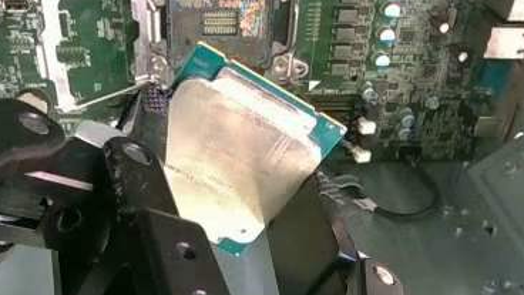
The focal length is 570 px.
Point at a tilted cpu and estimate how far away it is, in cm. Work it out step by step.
Position in the image: (238, 157)
Endpoints: (166, 113), (292, 193)
Size in pixels = √((292 - 166)² + (193 - 113)²) = 149 px
Actual size ≈ 4.0 cm
Depth = focal length · actual size / size in pixels = 570 · 4.0 / 149 = 15.3 cm
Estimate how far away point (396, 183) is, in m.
0.344
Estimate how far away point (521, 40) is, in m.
0.285
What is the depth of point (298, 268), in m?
0.136
